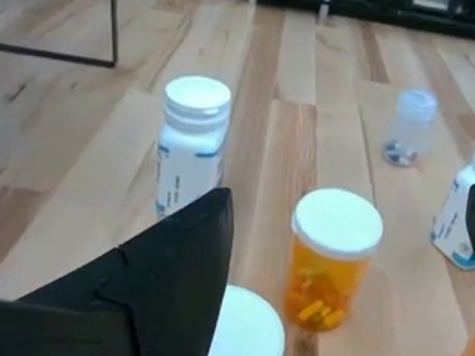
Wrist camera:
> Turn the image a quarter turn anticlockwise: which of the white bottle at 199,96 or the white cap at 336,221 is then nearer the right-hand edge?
The white cap.
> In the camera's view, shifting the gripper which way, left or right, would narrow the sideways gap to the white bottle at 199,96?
Left.
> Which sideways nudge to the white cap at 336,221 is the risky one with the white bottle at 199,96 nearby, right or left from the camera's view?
Left.
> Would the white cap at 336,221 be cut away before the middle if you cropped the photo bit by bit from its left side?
No.
